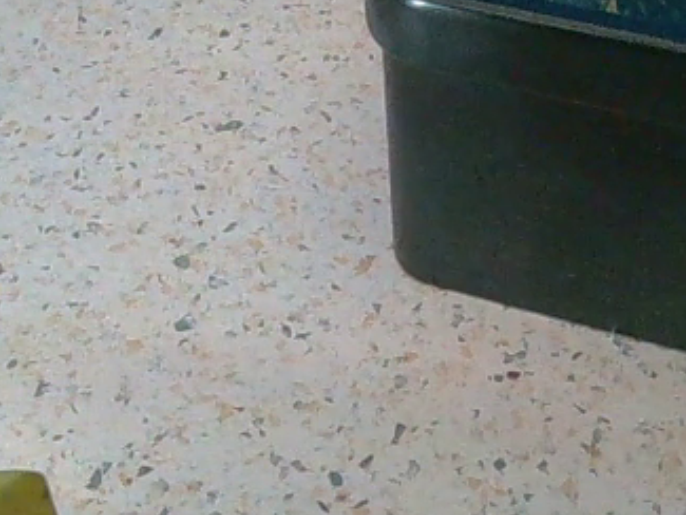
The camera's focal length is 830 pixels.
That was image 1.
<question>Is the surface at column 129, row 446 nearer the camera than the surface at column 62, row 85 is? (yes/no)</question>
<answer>yes</answer>
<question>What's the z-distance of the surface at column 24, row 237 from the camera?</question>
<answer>about 8.4 inches</answer>
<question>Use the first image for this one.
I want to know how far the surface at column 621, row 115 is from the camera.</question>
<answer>about 5.0 inches</answer>
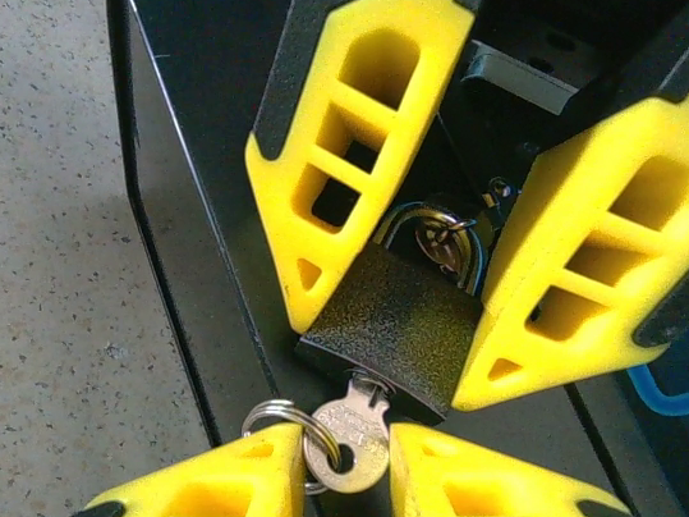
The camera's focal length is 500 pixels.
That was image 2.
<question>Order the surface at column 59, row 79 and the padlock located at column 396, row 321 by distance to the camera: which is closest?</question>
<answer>the padlock located at column 396, row 321</answer>
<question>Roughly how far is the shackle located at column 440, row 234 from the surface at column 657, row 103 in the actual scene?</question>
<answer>about 2.0 inches</answer>
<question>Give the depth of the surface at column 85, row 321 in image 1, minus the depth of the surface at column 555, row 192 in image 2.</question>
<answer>4.5 inches</answer>
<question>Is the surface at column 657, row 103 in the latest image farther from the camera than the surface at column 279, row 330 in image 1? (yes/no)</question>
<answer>no</answer>
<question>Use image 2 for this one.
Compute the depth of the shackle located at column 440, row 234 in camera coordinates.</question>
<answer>about 4.4 inches</answer>
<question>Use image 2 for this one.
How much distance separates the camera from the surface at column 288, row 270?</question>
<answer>about 3.6 inches</answer>
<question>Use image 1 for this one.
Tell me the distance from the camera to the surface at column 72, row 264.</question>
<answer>about 8.1 inches</answer>
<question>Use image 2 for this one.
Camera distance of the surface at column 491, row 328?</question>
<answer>about 3.4 inches</answer>
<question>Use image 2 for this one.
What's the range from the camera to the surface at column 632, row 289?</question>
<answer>about 3.1 inches</answer>
